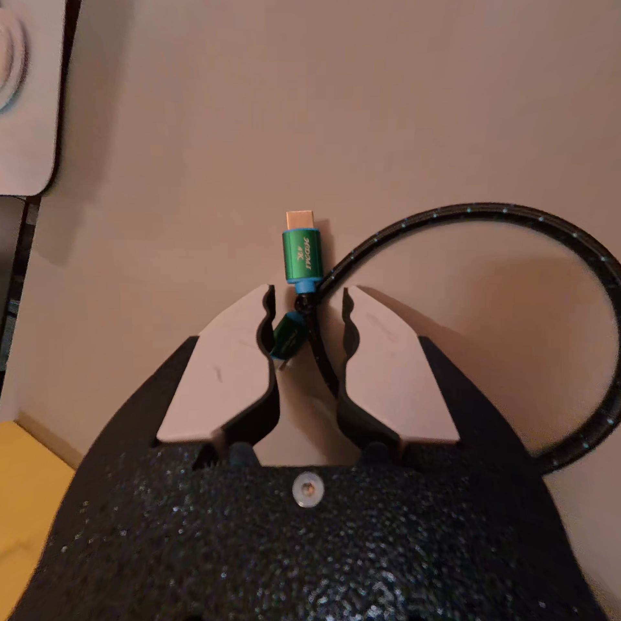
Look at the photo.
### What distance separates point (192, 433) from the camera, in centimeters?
6.2 centimeters.

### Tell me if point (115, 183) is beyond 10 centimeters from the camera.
yes

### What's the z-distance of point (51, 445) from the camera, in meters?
About 0.229 meters from the camera.

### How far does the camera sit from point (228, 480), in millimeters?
Somewhere near 50 millimeters.

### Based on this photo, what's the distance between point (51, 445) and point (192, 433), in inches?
Just about 10.8 inches.

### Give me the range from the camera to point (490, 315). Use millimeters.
Maybe 125 millimeters.

